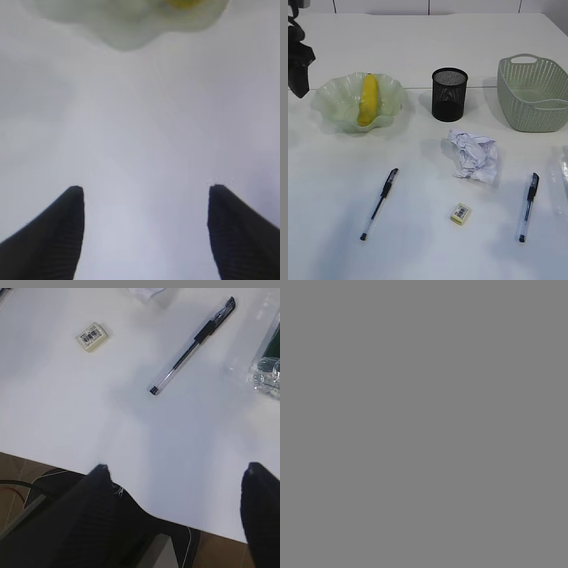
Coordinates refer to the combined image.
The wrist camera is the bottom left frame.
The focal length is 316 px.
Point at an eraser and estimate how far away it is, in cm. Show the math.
Location: (91, 336)
Edge pixels: (82, 345), (102, 328)
Apparent size = sqrt((102 - 82)^2 + (345 - 328)^2) = 26 px
Real size: about 3.3 cm
Distance from the camera = focal length * real size / apparent size = 316 * 3.3 / 26 = 40.1 cm
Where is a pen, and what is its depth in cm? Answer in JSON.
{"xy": [193, 348], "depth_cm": 38.0}
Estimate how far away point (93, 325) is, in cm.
39.1
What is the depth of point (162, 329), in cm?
39.2
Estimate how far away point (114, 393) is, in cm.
38.6
